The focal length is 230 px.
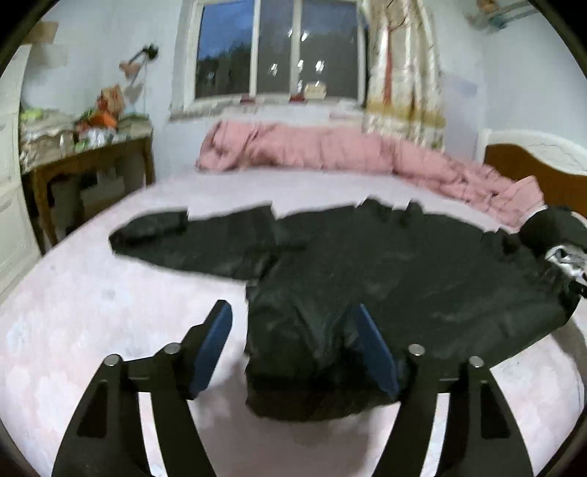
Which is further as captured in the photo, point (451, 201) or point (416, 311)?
point (451, 201)

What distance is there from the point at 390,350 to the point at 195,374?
2.86 inches

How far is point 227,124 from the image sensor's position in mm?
848

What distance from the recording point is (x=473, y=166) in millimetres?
799

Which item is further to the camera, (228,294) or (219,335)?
(228,294)

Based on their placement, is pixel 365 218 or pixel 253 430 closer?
pixel 253 430

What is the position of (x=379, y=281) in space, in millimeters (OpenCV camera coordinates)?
(114, 47, 276)

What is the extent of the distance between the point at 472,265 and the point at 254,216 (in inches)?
17.05

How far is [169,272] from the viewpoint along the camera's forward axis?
0.966 ft

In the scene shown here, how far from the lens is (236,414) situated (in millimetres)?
139

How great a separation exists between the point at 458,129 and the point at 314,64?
3.642 ft

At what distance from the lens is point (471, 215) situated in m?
0.621

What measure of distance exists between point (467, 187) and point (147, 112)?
1.892m

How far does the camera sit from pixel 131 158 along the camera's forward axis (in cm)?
114.4

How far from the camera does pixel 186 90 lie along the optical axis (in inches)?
46.62

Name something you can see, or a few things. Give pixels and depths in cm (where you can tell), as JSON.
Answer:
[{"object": "pink quilt", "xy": [330, 150], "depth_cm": 96.0}, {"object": "large black jacket", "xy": [404, 279], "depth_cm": 27.9}, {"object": "cluttered wooden table", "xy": [84, 161]}, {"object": "pink bed sheet", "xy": [92, 312]}]

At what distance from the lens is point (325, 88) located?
3.751ft

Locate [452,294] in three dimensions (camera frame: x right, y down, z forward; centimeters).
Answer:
(21.6, 6.7, 24.3)
